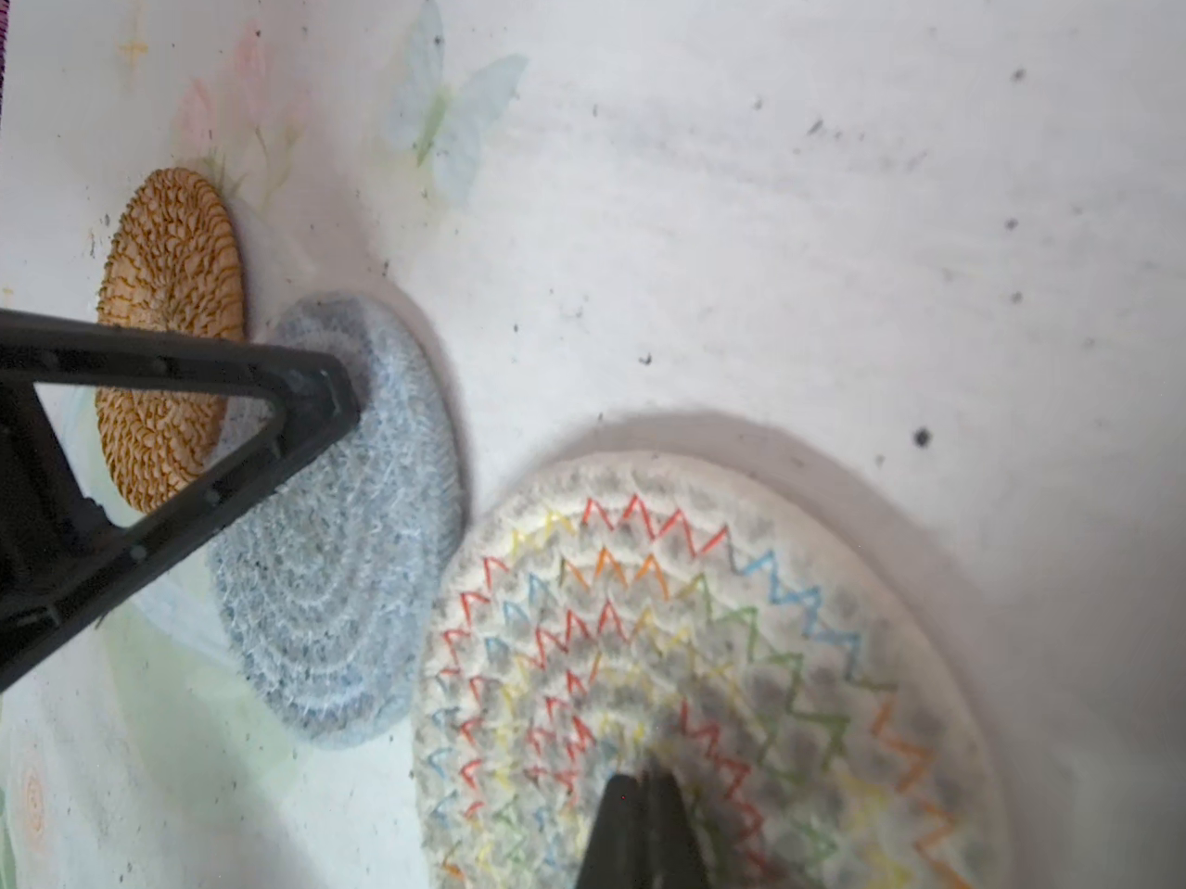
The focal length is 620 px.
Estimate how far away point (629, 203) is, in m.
0.107
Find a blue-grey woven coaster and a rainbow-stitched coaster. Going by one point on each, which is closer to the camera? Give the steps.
Blue-grey woven coaster: at (325, 567), depth ~ 15.1 cm
Rainbow-stitched coaster: at (659, 617), depth ~ 9.6 cm
Depths: 9.6 < 15.1
Closer: rainbow-stitched coaster
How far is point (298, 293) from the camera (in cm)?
17.0
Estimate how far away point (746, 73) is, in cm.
9.5
